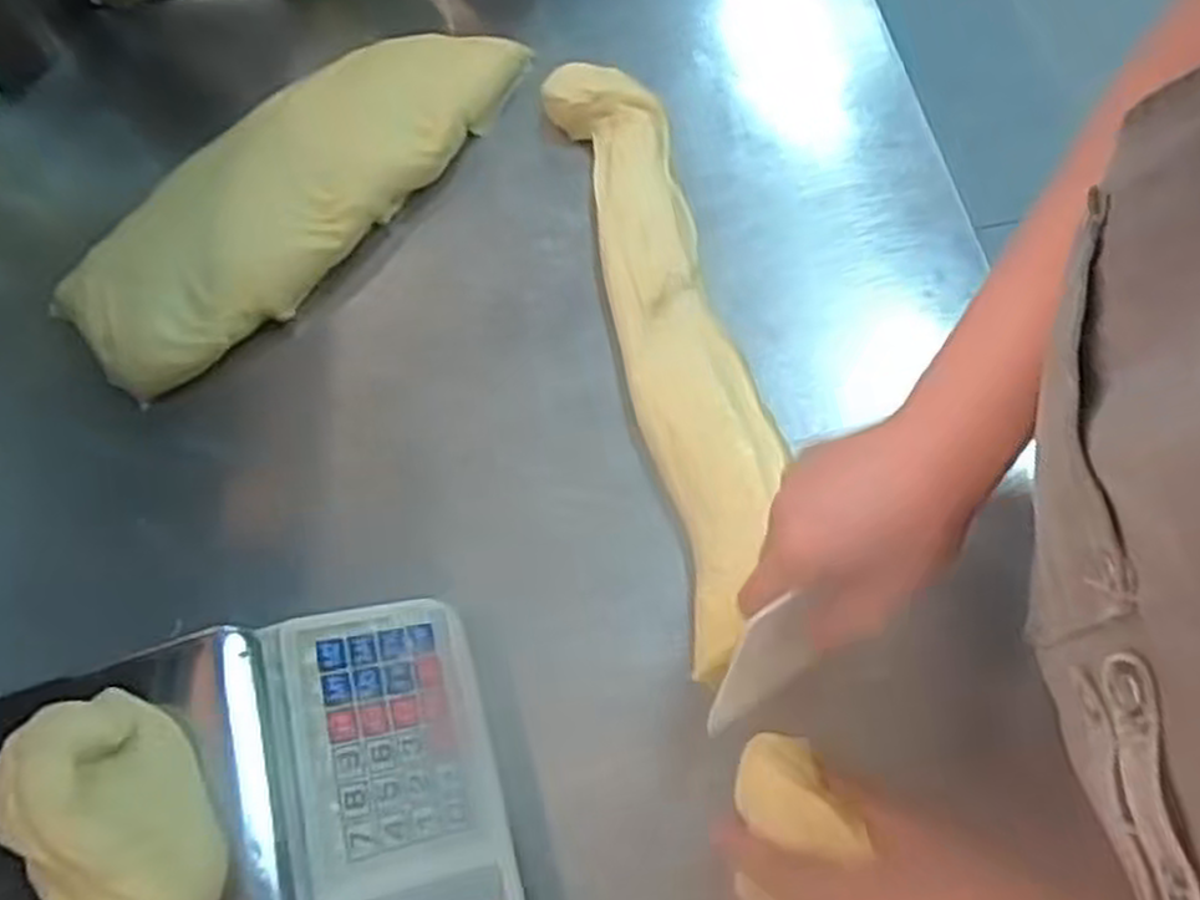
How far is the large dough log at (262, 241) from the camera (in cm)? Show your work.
Edges: (109, 381), (480, 35)
Physical size ≈ 35.7 cm
Apparent size = √((480 − 109)² + (381 − 35)²) = 507 px
Focal length ≈ 970 px
Distance from the camera = focal length × physical size ÷ apparent size = 970 × 35.7 ÷ 507 = 68.3 cm
